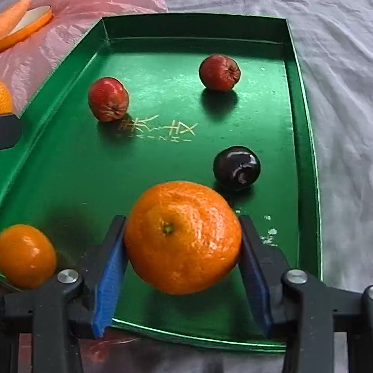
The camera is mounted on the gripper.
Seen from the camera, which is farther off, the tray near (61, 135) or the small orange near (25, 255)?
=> the tray
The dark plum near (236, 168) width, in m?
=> 0.029 m
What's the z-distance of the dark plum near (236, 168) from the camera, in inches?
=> 6.5 in
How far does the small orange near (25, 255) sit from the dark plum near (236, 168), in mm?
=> 130 mm
